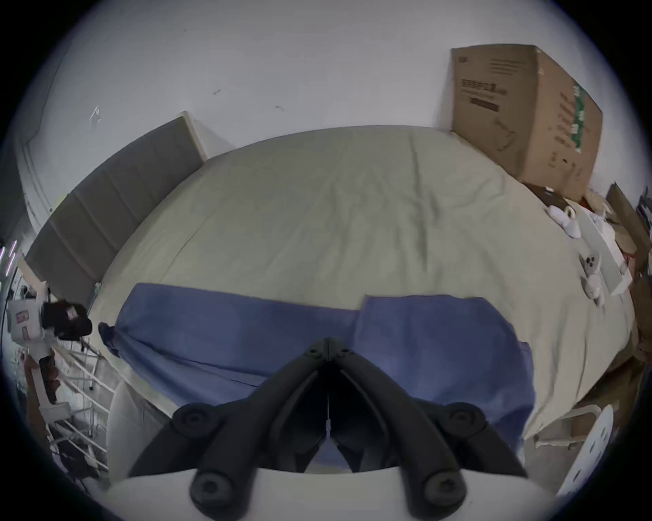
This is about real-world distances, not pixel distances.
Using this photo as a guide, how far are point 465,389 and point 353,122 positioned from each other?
43.62 inches

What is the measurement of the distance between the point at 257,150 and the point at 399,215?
782 mm

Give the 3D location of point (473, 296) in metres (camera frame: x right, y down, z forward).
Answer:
(0.191, 0.046, 0.201)

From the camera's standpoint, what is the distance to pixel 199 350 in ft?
0.673

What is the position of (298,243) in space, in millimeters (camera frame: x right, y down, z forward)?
(-44, -28, 310)

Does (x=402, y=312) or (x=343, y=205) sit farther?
(x=343, y=205)

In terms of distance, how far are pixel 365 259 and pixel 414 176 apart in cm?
28.7

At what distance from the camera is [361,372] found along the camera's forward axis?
72 millimetres

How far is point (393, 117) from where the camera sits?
785 millimetres

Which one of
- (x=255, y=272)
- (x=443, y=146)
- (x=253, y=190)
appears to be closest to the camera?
(x=255, y=272)

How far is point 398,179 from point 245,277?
38.2 cm

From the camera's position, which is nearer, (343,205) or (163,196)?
(343,205)

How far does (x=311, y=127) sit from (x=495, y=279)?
3.441ft

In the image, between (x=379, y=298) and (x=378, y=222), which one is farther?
(x=378, y=222)

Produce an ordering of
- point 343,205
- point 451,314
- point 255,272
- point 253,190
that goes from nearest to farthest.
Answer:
point 451,314, point 255,272, point 343,205, point 253,190

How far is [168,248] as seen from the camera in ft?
1.248

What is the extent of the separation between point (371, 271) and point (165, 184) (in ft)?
3.492

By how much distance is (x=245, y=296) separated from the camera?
25.6 centimetres

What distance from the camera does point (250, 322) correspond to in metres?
0.228

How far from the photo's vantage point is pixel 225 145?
0.952 meters

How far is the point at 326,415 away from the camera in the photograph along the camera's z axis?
85mm

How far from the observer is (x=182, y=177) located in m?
0.814

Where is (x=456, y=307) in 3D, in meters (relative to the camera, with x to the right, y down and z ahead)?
(0.160, 0.056, 0.197)
